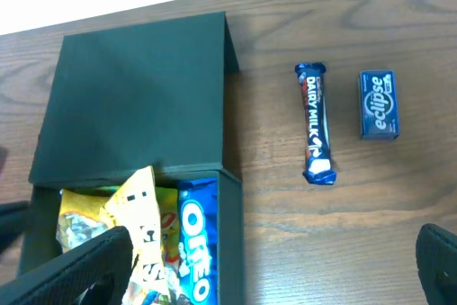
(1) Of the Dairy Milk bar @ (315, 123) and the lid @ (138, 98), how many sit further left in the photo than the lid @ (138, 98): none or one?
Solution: None
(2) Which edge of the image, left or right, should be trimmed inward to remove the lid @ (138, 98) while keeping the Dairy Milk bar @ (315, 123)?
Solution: Left
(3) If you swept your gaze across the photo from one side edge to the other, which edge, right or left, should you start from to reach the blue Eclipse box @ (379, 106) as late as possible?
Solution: Left
